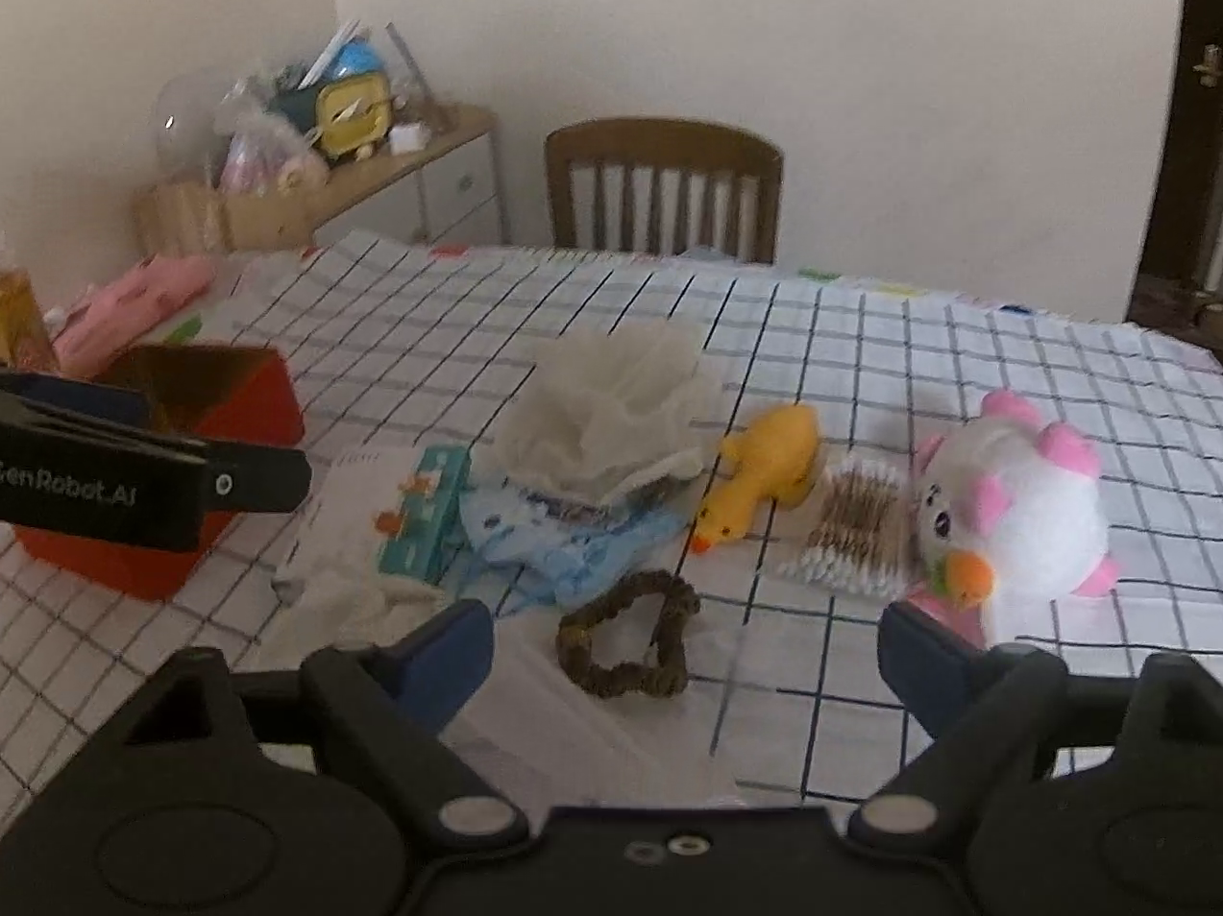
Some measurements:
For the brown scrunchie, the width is 5.4 cm.
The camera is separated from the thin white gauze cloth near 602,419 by 37.8 cm.
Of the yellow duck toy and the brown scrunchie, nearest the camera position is the brown scrunchie.
